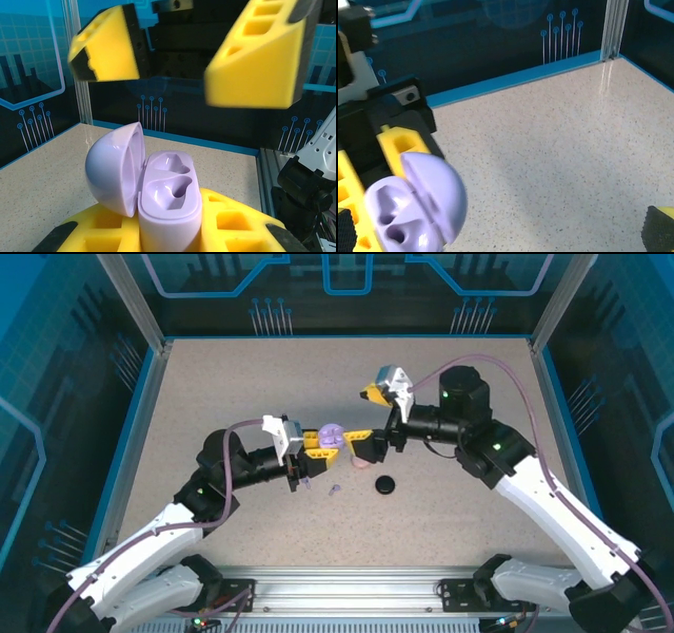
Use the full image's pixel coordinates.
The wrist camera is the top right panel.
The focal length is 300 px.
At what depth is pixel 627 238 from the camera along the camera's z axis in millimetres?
457

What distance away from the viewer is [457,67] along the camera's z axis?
30.48 inches

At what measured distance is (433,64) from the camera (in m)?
0.746

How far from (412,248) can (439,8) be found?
641 mm

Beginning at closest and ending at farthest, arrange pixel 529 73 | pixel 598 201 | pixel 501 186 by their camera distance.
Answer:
1. pixel 598 201
2. pixel 501 186
3. pixel 529 73

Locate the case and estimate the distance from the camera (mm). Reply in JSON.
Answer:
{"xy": [410, 217], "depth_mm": 127}

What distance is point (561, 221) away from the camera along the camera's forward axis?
0.483m

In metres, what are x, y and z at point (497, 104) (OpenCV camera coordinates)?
(-0.021, -0.052, 0.723)

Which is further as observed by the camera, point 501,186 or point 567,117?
point 567,117

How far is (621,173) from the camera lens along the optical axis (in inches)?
21.54

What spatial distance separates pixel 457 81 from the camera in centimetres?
80.0

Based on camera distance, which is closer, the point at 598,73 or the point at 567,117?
the point at 567,117

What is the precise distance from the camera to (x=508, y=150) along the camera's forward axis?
23.81 inches

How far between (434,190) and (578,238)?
1.296 feet

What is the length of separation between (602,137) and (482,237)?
0.312 m

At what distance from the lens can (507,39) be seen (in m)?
0.776

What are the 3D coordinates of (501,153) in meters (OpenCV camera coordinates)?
(-0.008, 0.054, 0.602)

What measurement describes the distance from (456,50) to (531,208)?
0.440 meters
